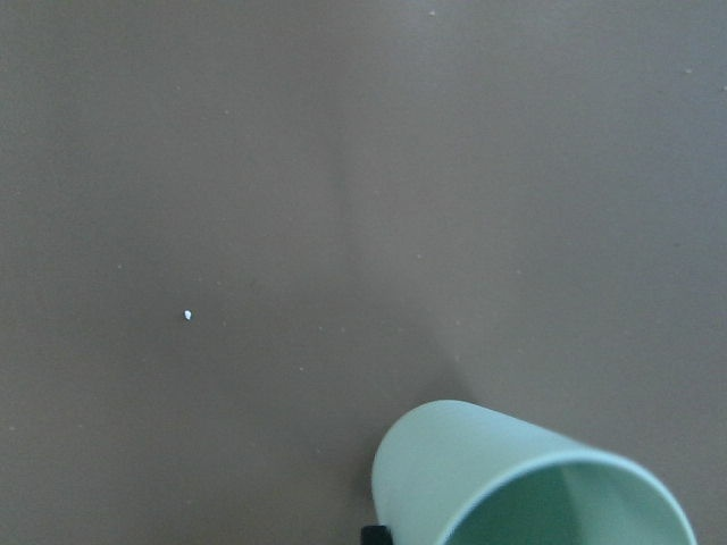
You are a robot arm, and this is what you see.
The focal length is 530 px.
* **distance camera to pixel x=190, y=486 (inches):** 7.9
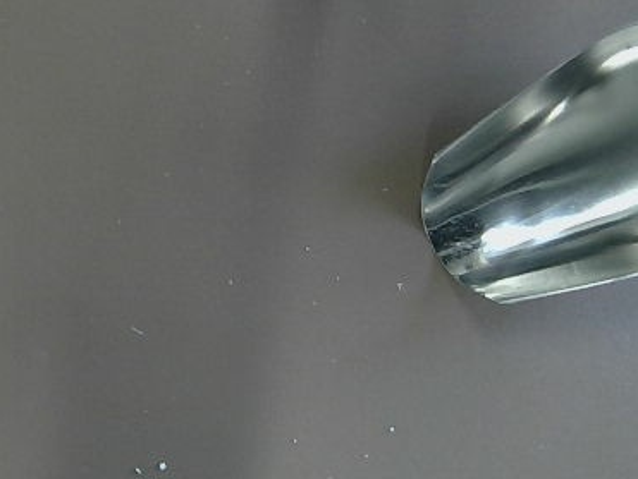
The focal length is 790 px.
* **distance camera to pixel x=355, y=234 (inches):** 13.9
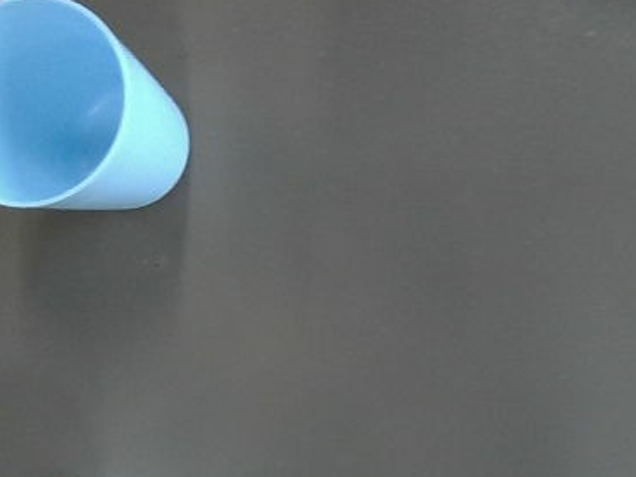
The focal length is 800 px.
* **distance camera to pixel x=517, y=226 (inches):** 12.8
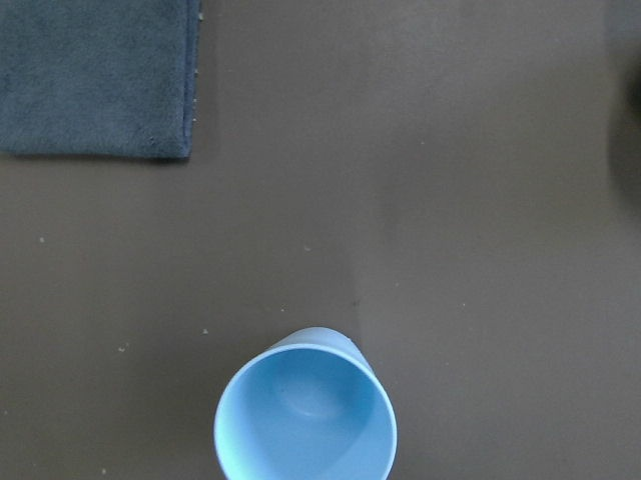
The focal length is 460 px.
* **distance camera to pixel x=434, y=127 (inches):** 10.7
